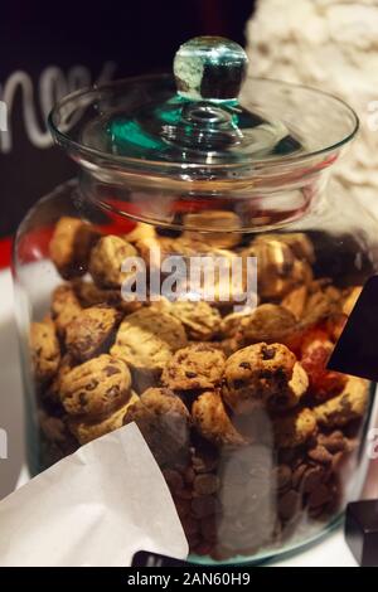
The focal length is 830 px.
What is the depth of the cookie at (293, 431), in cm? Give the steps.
Opposite edges: (274, 437), (317, 421)
Actual span ≈ 2.5 cm
Span in the image = √((317 - 274)² + (437 - 421)²) = 46 px
Depth = focal length × actual span / span in the image = 830 × 2.5 / 46 = 45.1 cm
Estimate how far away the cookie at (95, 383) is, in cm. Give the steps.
Opposite edges: (59, 385), (131, 385)
Actual span ≈ 3.9 cm
Span in the image = 131 - 59 = 72 px
Depth = focal length × actual span / span in the image = 830 × 3.9 / 72 = 45.0 cm
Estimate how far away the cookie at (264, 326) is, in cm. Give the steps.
Opposite edges: (240, 326), (297, 322)
Actual span ≈ 3.1 cm
Span in the image = √((297 - 240)² + (326 - 322)²) = 57 px
Depth = focal length × actual span / span in the image = 830 × 3.1 / 57 = 45.1 cm
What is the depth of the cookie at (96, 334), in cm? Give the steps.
Opposite edges: (65, 330), (115, 330)
Actual span ≈ 2.8 cm
Span in the image = 115 - 65 = 50 px
Depth = focal length × actual span / span in the image = 830 × 2.8 / 50 = 46.5 cm
